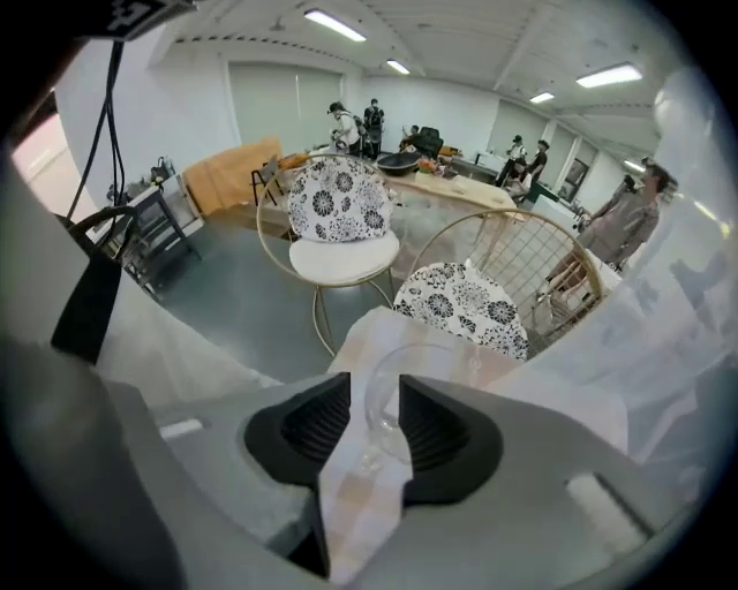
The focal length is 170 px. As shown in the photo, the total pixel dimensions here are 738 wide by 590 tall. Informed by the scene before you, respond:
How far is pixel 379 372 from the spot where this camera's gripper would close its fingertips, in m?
0.103

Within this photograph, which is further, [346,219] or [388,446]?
[346,219]

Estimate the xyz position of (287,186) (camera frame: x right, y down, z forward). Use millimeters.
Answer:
(-1642, -2027, 2857)

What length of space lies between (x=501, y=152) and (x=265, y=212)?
571.9 centimetres

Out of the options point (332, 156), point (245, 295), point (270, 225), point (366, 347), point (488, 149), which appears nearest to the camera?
point (366, 347)

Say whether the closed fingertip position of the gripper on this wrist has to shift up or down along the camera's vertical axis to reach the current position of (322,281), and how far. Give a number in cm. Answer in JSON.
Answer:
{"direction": "up", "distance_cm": 8.3}

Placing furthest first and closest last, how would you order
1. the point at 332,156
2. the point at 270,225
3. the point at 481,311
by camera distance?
the point at 270,225
the point at 332,156
the point at 481,311

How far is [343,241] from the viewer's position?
0.649 metres

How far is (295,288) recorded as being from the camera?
3.587 ft

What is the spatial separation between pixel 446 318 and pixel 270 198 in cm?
348.5

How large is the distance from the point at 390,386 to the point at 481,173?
10.943ft

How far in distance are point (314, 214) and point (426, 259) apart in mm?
1472

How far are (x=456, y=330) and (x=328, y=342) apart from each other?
655mm

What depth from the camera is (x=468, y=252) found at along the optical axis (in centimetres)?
196.0

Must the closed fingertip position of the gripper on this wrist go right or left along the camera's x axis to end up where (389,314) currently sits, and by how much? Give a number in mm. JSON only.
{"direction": "right", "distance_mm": 30}

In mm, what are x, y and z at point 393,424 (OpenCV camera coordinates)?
(23, 146, 163)

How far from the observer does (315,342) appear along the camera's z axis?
34.91 inches

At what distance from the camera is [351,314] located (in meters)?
1.001

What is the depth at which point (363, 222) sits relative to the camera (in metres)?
0.661

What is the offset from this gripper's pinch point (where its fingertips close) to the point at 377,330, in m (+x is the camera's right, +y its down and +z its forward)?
(0.013, 0.000, 0.125)

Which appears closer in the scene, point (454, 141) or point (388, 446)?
point (388, 446)

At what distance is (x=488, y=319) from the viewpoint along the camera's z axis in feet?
1.542

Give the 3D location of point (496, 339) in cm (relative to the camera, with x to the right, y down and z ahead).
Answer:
(35.8, 14.0, 43.6)

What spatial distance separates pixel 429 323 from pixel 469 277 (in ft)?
0.717

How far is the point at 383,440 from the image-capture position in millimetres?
152

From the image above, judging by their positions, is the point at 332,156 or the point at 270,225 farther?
the point at 270,225

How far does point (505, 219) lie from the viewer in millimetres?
1101
